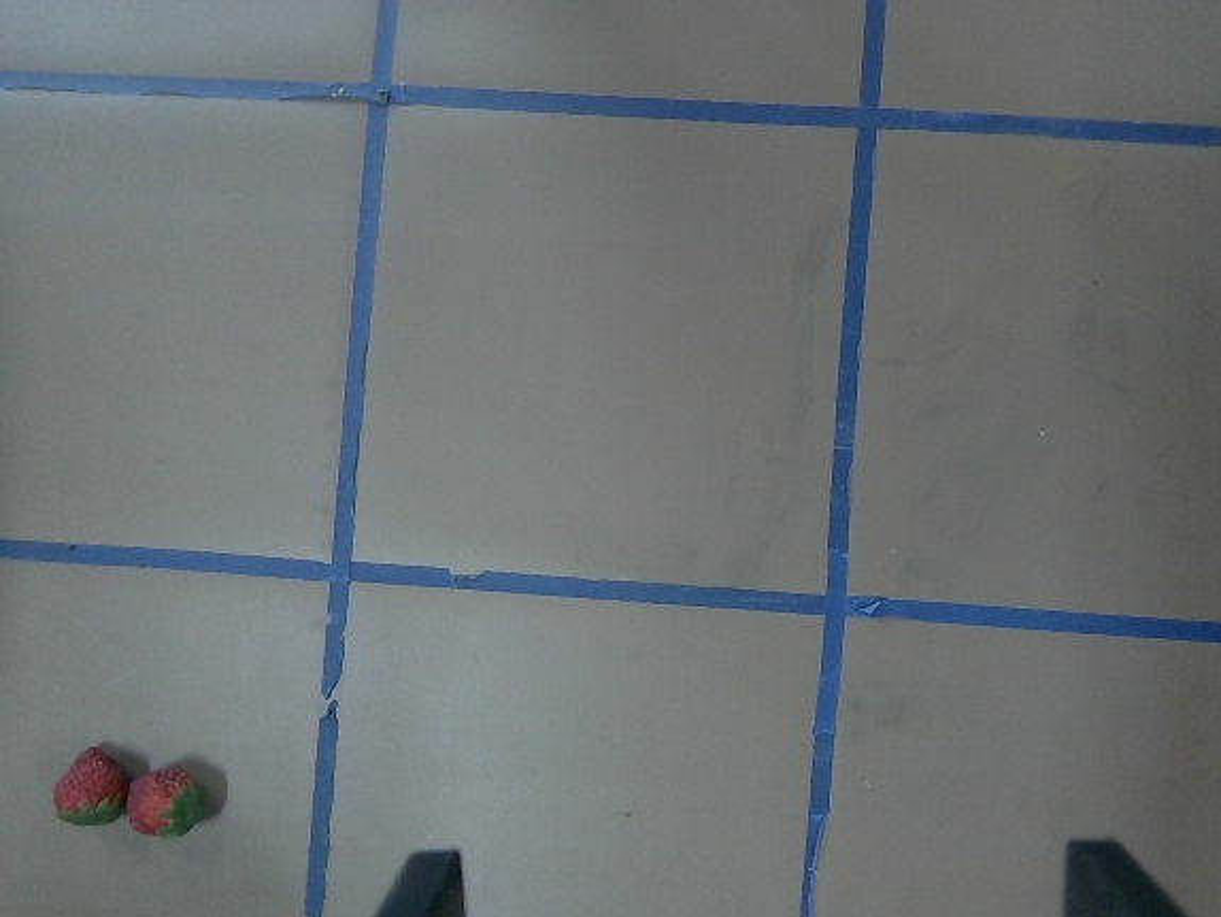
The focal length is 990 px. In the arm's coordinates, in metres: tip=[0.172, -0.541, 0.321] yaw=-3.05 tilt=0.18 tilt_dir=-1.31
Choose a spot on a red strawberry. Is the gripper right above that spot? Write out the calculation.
Red strawberry: at (92, 788)
Spot straight below the gripper: (738, 680)
Offset right in the image ≈ -0.308 m
Offset up in the image ≈ -0.045 m
Image right, in the arm's axes = (cos(yaw), sin(yaw)) = (cos(-3.05), sin(-3.05)) = (-0.996, -0.091)
Image up, in the arm's axes = (-sin(yaw), cos(yaw)) = (0.091, -0.996)
Move = offset right · image right + offset up · image up = -0.308 · (-0.996, -0.091) + (-0.045) · (0.091, -0.996) = (0.303, 0.073) m
New position = tip + move = (0.172, -0.541) + (0.303, 0.073) = (0.475, -0.468) m
Distance to move = √(0.303² + 0.073²) = 0.312 m
Lined up (within 0.02 m)? 0.312 ≥ 0.02, so no
